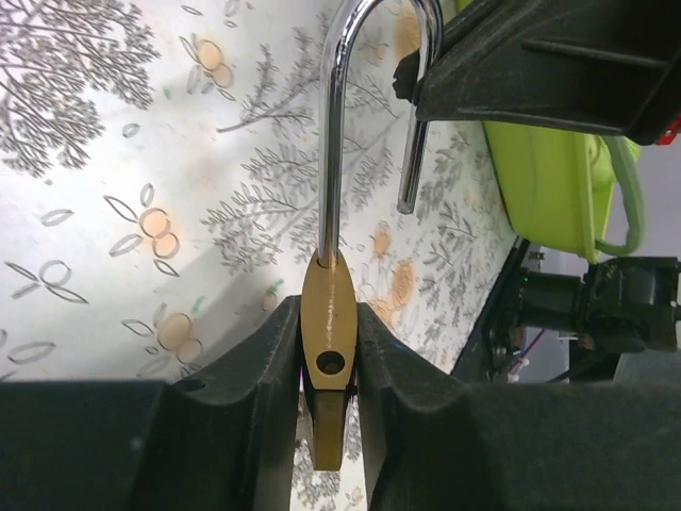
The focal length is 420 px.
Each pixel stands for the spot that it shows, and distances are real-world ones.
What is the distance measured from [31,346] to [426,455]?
0.106 m

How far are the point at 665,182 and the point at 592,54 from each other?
1.992ft

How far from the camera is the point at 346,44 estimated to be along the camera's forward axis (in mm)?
101

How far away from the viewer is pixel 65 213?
0.111 m

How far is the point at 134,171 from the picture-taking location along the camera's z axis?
0.409 ft

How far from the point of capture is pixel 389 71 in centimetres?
23.4

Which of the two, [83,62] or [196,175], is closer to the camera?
[83,62]

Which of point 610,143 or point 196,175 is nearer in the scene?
point 196,175

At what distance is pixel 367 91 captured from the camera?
0.715 ft

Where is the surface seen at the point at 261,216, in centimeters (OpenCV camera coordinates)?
(-2.8, -1.7, 16.6)

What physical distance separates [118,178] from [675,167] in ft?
2.329

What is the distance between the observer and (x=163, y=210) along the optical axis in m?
0.133

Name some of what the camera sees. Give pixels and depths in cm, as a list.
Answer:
- brass padlock [328, 319]: 11.9 cm

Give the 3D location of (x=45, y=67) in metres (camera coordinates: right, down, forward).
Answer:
(-0.073, -0.049, 0.105)

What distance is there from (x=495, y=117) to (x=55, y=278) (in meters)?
0.140

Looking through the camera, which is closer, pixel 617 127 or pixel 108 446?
pixel 108 446

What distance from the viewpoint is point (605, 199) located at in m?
0.477

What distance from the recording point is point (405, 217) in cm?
26.0
